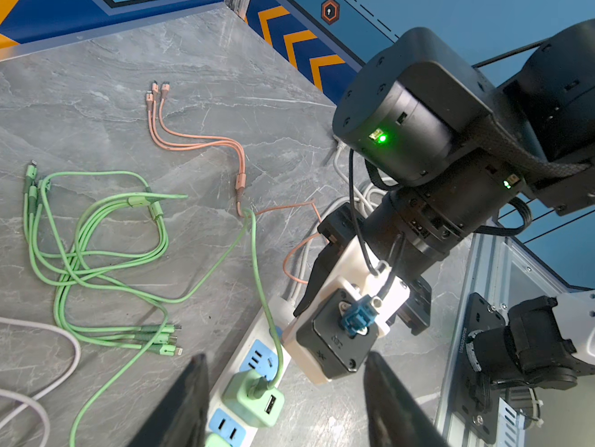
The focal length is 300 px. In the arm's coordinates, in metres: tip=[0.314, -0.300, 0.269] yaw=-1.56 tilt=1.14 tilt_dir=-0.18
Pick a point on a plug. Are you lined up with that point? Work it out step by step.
Plug: at (258, 411)
Spot straight below the gripper: (178, 417)
Offset right in the image: about 0.052 m
Offset up in the image: about 0.001 m
Image right, in the arm's axes = (cos(yaw), sin(yaw)) = (cos(-1.56), sin(-1.56)) = (0.011, -1.000)
Image up, in the arm's axes = (-sin(yaw), cos(yaw)) = (1.000, 0.011)
Move = offset right * image right + offset up * image up = 0.052 * (0.011, -1.000) + 0.001 * (1.000, 0.011) = (0.002, -0.052) m
Target = tip + move = (0.314, -0.300) + (0.002, -0.052) = (0.316, -0.352) m
Length of the move = sqrt(0.002^2 + (-0.052)^2) = 0.052 m
Lined up (within 0.02 m)? 0.052 >= 0.02, so no
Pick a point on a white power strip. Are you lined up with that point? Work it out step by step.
White power strip: at (261, 324)
Spot straight below the gripper: (178, 417)
Offset right in the image: about 0.068 m
Offset up in the image: about 0.077 m
Image right, in the arm's axes = (cos(yaw), sin(yaw)) = (cos(-1.56), sin(-1.56)) = (0.011, -1.000)
Image up, in the arm's axes = (-sin(yaw), cos(yaw)) = (1.000, 0.011)
Move = offset right * image right + offset up * image up = 0.068 * (0.011, -1.000) + 0.077 * (1.000, 0.011) = (0.078, -0.067) m
Target = tip + move = (0.314, -0.300) + (0.078, -0.067) = (0.392, -0.367) m
Length of the move = sqrt(0.078^2 + (-0.067)^2) = 0.103 m
Lined up (within 0.02 m)? 0.103 >= 0.02, so no
